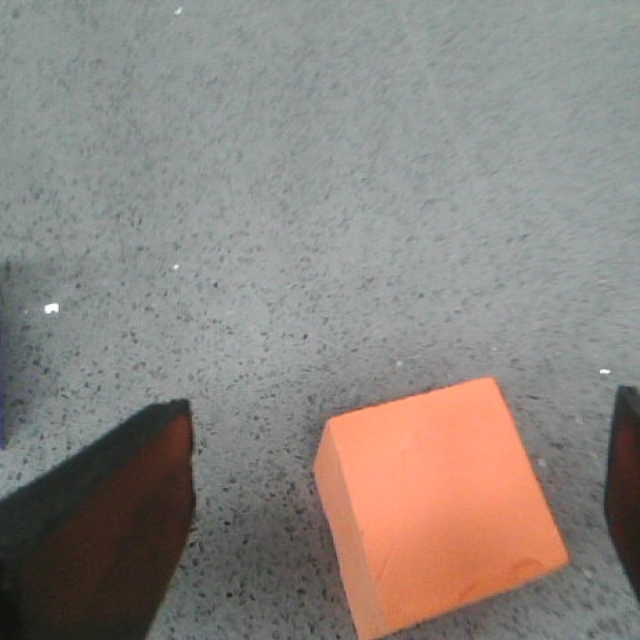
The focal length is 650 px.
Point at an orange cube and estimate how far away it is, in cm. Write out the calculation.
Position in the image: (442, 523)
Edges: (392, 401), (466, 603)
Size in pixels = √((466 - 392)² + (603 - 401)²) = 215 px
Physical size ≈ 6.2 cm
Depth = focal length · physical size / size in pixels = 650 · 6.2 / 215 = 18.7 cm
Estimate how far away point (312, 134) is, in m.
0.34
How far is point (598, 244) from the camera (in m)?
0.34
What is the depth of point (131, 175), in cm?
31.0
